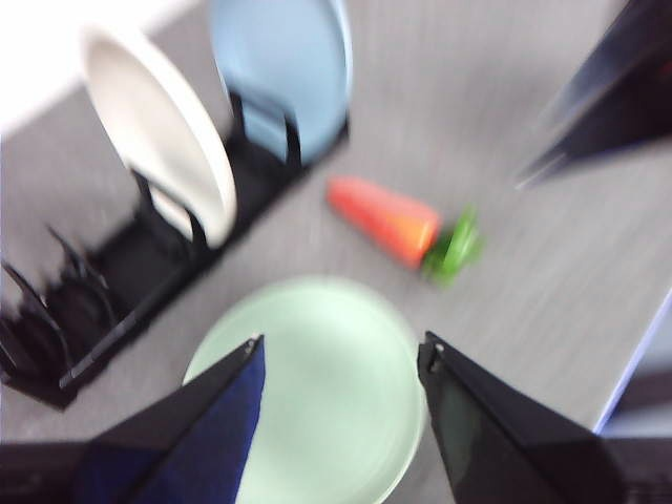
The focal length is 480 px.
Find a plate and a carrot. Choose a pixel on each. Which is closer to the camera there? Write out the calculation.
Plate: at (341, 420), depth: about 38.8 cm
Carrot: at (400, 223), depth: about 45.0 cm
Comparison: 38.8 < 45.0
Closer to the camera: plate
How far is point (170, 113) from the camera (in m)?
0.416
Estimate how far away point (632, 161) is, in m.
0.474
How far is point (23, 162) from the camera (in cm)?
62.9
